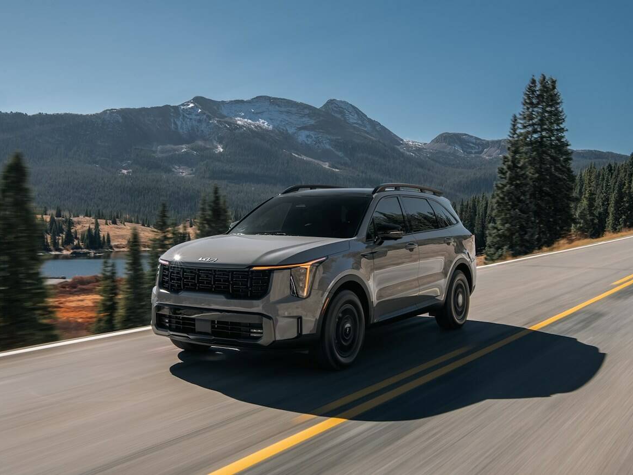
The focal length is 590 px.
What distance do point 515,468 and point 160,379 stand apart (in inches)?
130

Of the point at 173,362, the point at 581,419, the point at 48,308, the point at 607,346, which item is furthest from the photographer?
the point at 48,308

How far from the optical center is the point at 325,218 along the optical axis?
262 inches

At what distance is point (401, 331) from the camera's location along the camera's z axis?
802cm

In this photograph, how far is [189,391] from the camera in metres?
5.18

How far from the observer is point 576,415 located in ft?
15.5

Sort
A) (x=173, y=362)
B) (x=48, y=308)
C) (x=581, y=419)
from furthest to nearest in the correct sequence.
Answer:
(x=48, y=308) → (x=173, y=362) → (x=581, y=419)

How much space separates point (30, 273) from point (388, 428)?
14468 millimetres

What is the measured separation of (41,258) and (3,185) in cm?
244

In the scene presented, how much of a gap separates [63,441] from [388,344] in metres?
4.12

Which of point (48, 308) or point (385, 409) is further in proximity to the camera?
point (48, 308)

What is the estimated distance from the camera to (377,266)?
6.34m

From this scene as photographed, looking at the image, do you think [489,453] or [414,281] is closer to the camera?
[489,453]

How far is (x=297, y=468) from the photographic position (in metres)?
3.61

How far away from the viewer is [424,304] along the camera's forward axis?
739 centimetres

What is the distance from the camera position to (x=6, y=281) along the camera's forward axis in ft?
52.6

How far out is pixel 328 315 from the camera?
559 cm

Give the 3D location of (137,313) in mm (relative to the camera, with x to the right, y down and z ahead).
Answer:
(-16805, 7098, 54789)

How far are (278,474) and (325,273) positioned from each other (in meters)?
2.33

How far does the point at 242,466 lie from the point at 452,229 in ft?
18.0

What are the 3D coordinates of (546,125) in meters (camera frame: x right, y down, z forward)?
(19.37, -9.44, 50.21)

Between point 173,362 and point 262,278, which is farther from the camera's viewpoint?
point 173,362

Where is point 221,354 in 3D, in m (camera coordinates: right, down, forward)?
(-1.04, 1.28, 6.41)
